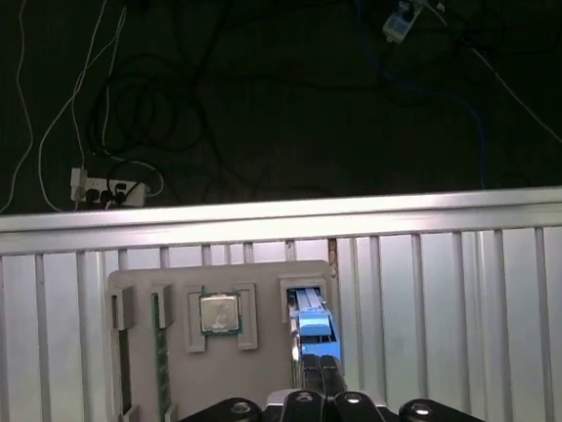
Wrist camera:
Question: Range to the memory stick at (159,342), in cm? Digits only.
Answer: 33.5

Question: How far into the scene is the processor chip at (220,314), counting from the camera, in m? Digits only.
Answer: 0.342

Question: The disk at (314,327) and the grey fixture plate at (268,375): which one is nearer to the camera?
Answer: disk

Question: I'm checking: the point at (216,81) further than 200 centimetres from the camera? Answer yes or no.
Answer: no

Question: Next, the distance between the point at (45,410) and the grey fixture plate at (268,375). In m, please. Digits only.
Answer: 0.215

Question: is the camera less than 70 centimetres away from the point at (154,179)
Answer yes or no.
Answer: no

